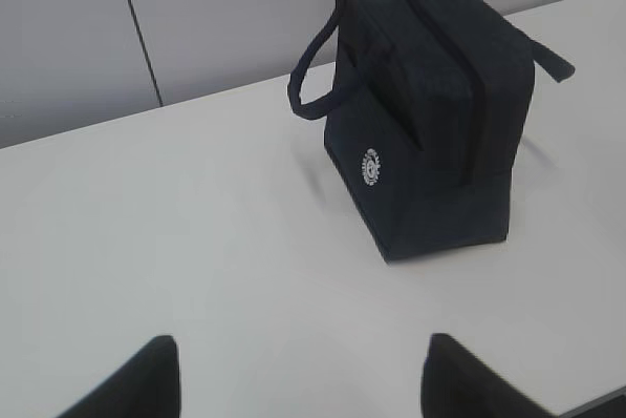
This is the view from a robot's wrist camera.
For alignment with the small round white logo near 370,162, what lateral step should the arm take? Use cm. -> right by 6 cm
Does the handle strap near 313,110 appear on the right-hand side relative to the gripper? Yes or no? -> yes
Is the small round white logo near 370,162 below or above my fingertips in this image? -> above
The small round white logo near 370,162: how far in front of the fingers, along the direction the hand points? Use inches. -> about 12 in
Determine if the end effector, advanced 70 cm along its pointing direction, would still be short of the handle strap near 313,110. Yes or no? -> no
